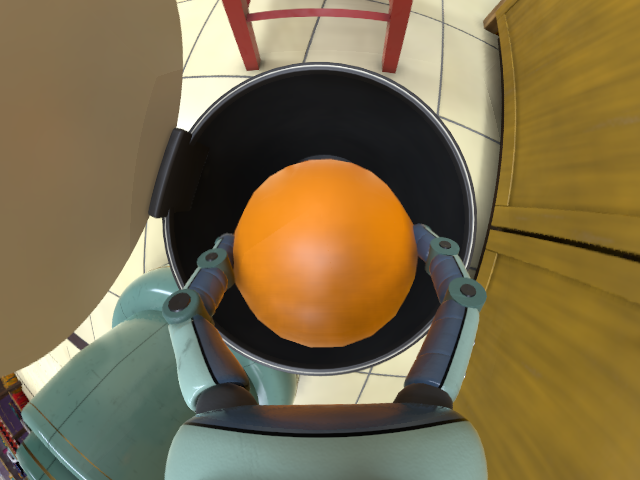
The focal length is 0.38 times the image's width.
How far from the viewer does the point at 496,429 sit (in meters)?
0.214

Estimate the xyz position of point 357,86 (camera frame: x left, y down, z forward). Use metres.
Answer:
(-0.030, -0.123, 0.165)

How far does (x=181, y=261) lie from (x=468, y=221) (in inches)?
9.12

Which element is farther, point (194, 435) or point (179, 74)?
point (179, 74)

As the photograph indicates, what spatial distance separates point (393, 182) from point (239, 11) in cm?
40.2

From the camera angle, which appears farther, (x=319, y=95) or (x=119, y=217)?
(x=319, y=95)

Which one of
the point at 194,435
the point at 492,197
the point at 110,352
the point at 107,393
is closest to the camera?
the point at 194,435

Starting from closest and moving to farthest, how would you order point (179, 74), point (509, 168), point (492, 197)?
1. point (179, 74)
2. point (509, 168)
3. point (492, 197)

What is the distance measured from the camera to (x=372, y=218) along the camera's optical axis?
70 millimetres

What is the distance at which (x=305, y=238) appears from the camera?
0.220ft

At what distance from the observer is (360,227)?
0.224ft

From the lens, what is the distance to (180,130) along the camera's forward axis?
0.465 feet

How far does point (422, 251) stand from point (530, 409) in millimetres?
344

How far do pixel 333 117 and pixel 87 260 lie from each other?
0.266m

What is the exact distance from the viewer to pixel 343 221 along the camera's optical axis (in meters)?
0.068

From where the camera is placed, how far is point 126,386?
184mm

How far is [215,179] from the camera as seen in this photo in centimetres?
23.2

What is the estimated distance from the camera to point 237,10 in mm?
263

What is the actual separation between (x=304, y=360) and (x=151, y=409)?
0.671 ft

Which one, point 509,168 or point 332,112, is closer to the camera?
point 332,112

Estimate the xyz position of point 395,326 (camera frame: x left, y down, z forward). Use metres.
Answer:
(-0.069, 0.079, 0.203)

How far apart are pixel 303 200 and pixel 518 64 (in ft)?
1.930

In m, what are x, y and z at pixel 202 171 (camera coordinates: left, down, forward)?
(0.109, -0.063, 0.199)
